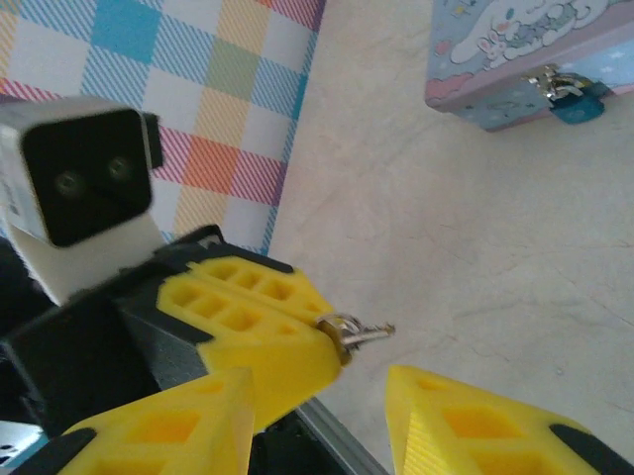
Seen from the camera, is the motion right or left when the hand shifts sideways from where the key at (359, 333) is to where the teal-blue padlock at (578, 105) is? Right.
Does the teal-blue padlock at (578, 105) appear somewhere other than left of the photo's centre? Yes.
Would a student be correct in claiming the camera is closer to the key at (359, 333) than to the teal-blue padlock at (578, 105)? Yes.
If the camera pans steadily, which direction, right or left, makes the tin box at (515, 54) drop out of view soonest? Left.
